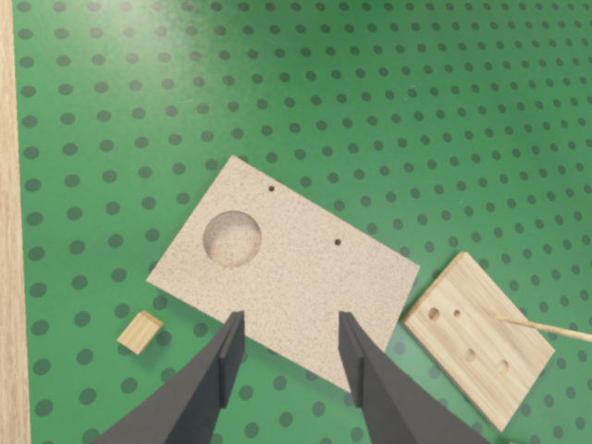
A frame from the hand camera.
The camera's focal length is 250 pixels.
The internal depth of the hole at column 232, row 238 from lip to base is 0.8 centimetres.
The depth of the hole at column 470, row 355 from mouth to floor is 0.4 centimetres.
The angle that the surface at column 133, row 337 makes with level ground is 0°.
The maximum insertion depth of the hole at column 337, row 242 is 0.9 centimetres.
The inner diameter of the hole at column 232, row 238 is 4.5 centimetres.
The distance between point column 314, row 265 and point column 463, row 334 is 14.7 centimetres.
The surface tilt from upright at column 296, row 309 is 90°.
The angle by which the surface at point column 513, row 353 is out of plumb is 90°.
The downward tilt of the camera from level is 77°.
